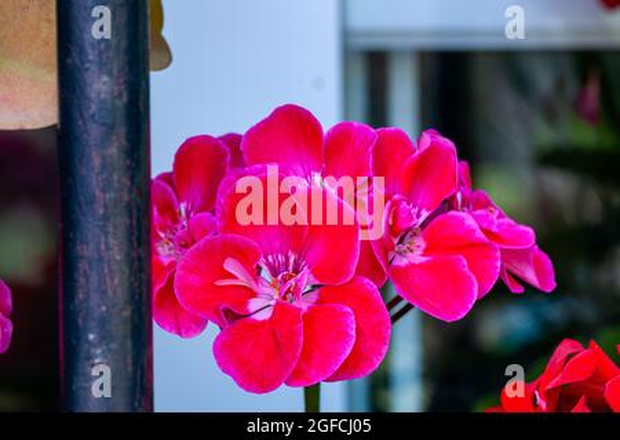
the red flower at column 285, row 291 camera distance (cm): 43
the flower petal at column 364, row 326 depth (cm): 42
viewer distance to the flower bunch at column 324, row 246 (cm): 43
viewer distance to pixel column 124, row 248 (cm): 39
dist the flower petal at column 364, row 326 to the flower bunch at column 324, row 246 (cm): 2
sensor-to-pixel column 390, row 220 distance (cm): 44
